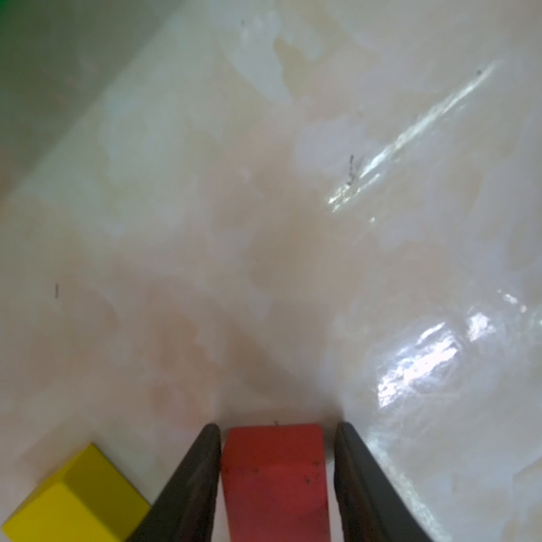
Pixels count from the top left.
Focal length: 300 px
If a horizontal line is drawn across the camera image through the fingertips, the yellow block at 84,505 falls below it.
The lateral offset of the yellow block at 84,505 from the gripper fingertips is 2 in to the left.
